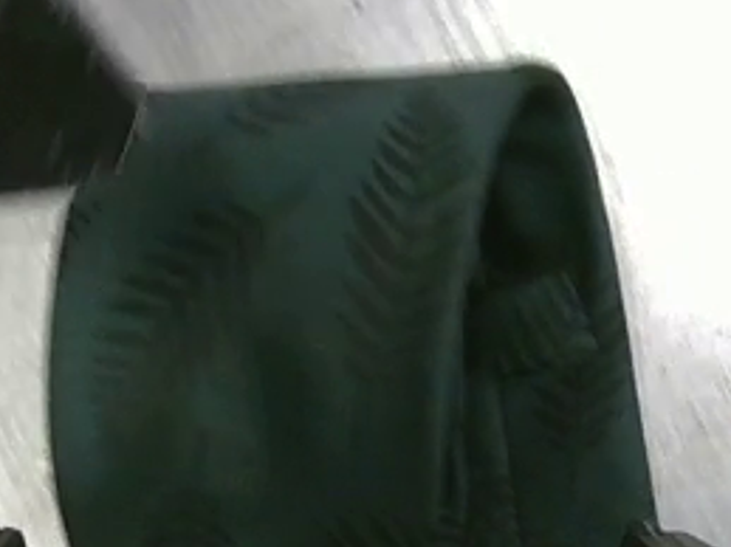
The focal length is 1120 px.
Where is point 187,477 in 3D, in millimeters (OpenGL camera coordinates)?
(-23, -27, -144)

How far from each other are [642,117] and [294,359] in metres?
0.08

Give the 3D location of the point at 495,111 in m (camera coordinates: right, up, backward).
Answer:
(0.016, 0.020, -0.140)

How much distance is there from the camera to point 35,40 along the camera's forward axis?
0.286 ft

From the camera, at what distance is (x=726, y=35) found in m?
0.18

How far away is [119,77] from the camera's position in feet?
0.31

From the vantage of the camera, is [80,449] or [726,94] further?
[726,94]

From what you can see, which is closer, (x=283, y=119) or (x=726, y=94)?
(x=283, y=119)

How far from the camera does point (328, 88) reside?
0.15m

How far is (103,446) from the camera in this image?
14.6 cm

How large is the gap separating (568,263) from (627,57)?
0.04 meters

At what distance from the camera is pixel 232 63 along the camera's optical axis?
7.58 inches

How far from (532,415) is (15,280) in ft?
0.31

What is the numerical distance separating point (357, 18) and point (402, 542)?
9.2 cm

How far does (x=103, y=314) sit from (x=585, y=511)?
0.08 m

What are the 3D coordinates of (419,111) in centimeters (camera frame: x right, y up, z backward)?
(0.6, 2.0, -14.1)

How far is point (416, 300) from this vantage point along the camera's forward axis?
0.13 meters

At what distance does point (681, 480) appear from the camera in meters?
0.18

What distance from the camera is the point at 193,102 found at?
15.4cm

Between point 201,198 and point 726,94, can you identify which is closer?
point 201,198
